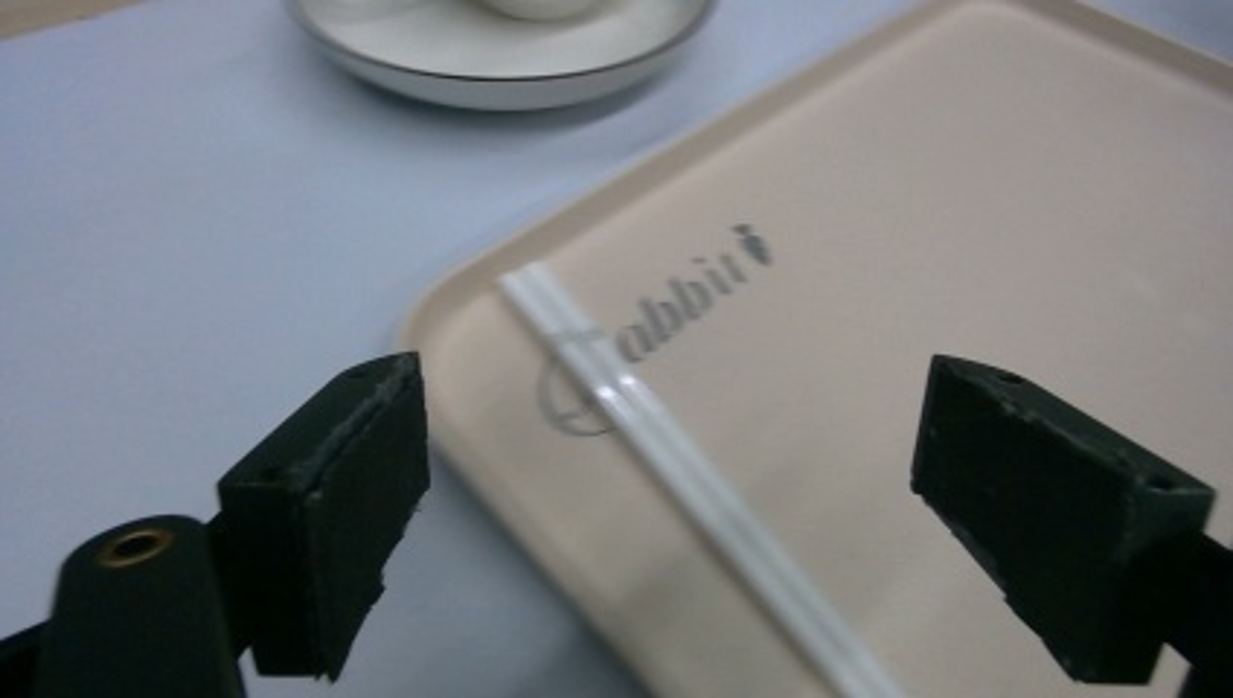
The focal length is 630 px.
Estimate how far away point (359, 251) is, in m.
0.217
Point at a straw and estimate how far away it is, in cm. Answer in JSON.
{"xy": [655, 437], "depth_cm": 18.1}
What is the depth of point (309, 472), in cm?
6.5
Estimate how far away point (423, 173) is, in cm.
24.0
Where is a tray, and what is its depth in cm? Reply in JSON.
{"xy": [946, 248], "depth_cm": 22.9}
